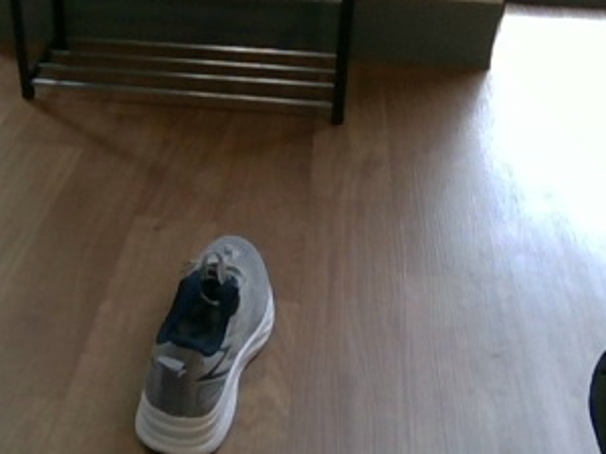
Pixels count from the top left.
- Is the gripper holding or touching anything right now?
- Nothing that can be seen.
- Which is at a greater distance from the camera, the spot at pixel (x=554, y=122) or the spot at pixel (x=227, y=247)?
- The spot at pixel (x=554, y=122), it's more distant.
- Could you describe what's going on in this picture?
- A single grey sneaker with a white sole and dark blue lining sits on a wood-look floor. Behind it is a low rack with dark legs and shiny metal bars, and bright light reflects off the floor on the right. Part of a dark object shows at the right edge.
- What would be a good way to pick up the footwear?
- Grip it by the heel collar or one side of the opening and lift it gently, keeping clear of the laces.
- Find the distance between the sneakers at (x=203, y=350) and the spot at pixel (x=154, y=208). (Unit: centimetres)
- Around 36.1 cm, point to point.
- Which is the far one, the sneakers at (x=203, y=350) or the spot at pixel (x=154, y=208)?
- I'd go with the spot at pixel (x=154, y=208).
